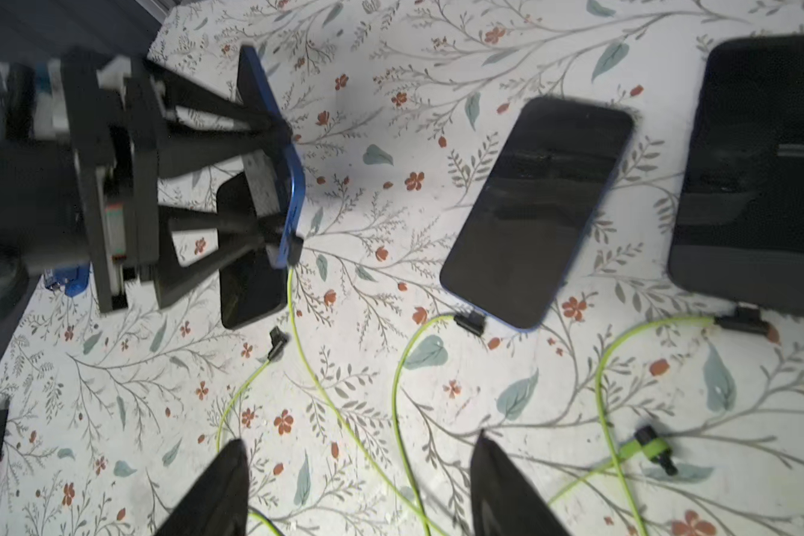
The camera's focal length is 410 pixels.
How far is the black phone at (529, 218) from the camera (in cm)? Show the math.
True span ≈ 14.8 cm
Opposite edges: (483, 312), (587, 104)
Span in pixels = sqrt((587 - 483)^2 + (312 - 104)^2) = 233 px
Depth = focal length * true span / span in pixels = 410 * 14.8 / 233 = 26.0 cm
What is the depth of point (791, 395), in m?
0.19
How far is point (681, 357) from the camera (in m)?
0.21
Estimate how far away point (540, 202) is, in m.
0.27
